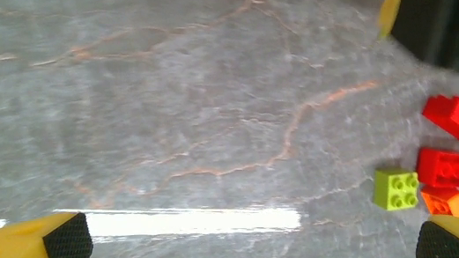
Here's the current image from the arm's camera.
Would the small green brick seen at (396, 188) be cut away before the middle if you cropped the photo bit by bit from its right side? yes
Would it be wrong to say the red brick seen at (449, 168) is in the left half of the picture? yes
